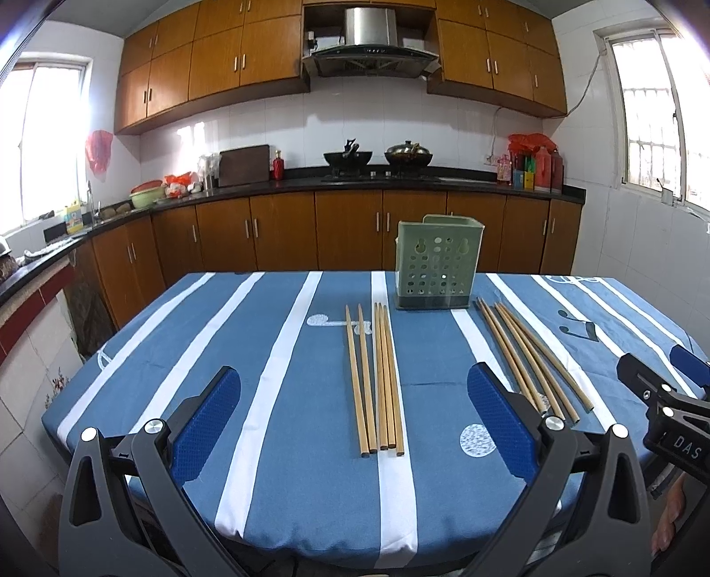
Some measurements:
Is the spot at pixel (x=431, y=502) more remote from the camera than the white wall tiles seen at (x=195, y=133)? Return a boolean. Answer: False
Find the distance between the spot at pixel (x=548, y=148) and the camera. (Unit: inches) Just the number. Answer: 60.7
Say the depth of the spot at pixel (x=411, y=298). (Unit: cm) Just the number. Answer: 43.7
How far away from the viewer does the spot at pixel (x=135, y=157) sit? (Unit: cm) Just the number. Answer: 166.3
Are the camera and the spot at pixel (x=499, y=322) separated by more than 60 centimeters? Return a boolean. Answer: False
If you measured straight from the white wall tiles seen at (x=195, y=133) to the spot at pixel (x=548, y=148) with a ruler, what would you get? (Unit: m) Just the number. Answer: 2.846
